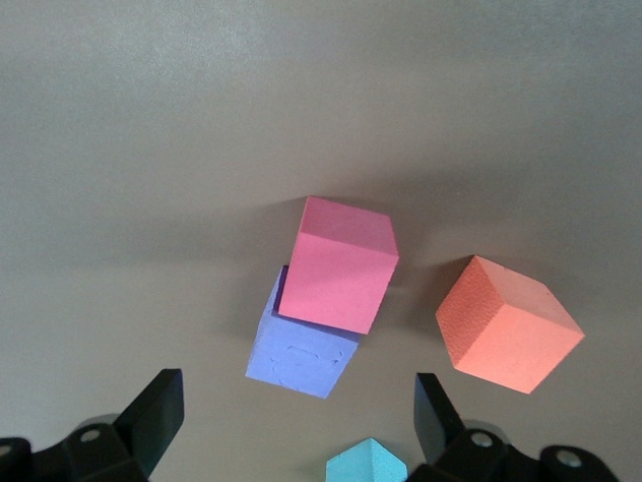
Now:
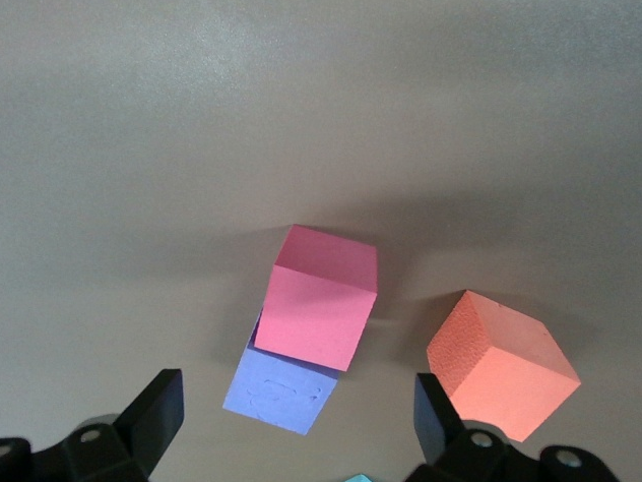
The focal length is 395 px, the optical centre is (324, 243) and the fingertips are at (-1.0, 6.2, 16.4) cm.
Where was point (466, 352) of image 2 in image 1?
[479, 311]
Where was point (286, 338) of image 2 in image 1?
[310, 303]
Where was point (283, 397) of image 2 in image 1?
[306, 362]
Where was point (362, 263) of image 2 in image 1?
[379, 230]
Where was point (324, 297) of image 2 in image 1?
[346, 262]
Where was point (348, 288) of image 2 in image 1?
[371, 252]
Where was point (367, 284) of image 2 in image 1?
[388, 248]
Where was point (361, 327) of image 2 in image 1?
[382, 290]
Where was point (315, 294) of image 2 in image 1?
[337, 260]
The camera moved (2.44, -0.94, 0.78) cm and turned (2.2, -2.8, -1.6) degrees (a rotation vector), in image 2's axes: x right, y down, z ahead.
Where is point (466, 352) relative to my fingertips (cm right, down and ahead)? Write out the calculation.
Match in image 1: (479, 311)
Lens distortion: small
With the camera's turn undone = (479, 311) rotated by (-2.2, 2.8, 1.6) degrees = (501, 333)
Disparity in x = 501 - 466 = 35 px
Pixels from centre = 501 - 324 = 177 px
Depth = (focal length · move right - pixels from centre · move ahead) / disparity = (395 · 2.44 - 177 · 0.78) / 35 = (963.8 - 138.06) / 35 = 825.74 / 35 = 23.6 cm
Right of the camera = (x - centre x) · depth / focal length = (466 - 324) · 23.6 / 395 = 8.5 cm
Down from the camera = (y - centre y) · depth / focal length = (352 - 243) · 23.6 / 395 = 6.5 cm
From the fingertips = (right, down, depth) - fingertips = (8.5, 6.5, 23.6) - (-1.0, 6.2, 16.4) = (9.5, 0.3, 7.2) cm
Between the fingers? no
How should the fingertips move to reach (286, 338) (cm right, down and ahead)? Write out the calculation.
Match in image 1: (310, 303)
Lens distortion: small
With the camera's turn undone = (310, 303) rotated by (-2.2, 2.8, 1.6) degrees = (327, 318)
Disparity in x = 327 - 286 = 41 px
Pixels from centre = 327 - 324 = 3 px
Depth = (focal length · move right - pixels from centre · move ahead) / disparity = (395 · 2.44 - 3 · 0.78) / 41 = (963.8 - 2.34) / 41 = 961.46 / 41 = 23.5 cm
Right of the camera = (x - centre x) · depth / focal length = (286 - 324) · 23.5 / 395 = -2.3 cm
Down from the camera = (y - centre y) · depth / focal length = (338 - 243) · 23.5 / 395 = 5.7 cm
From the fingertips = (right, down, depth) - fingertips = (-2.3, 5.7, 23.5) - (-1.0, 6.2, 16.4) = (-1.3, -0.5, 7.1) cm
Between the fingers? no
